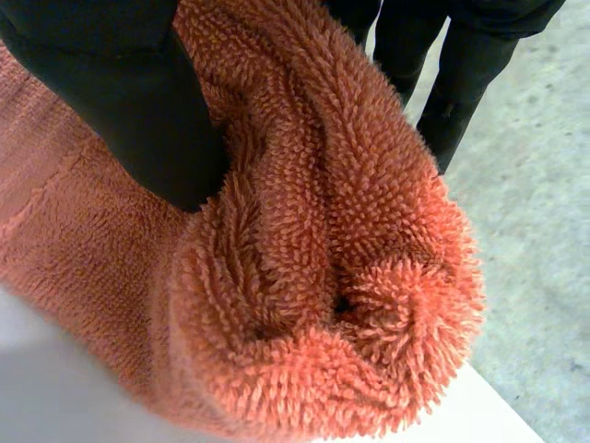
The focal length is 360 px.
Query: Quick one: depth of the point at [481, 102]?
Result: Approximately 22.5in.
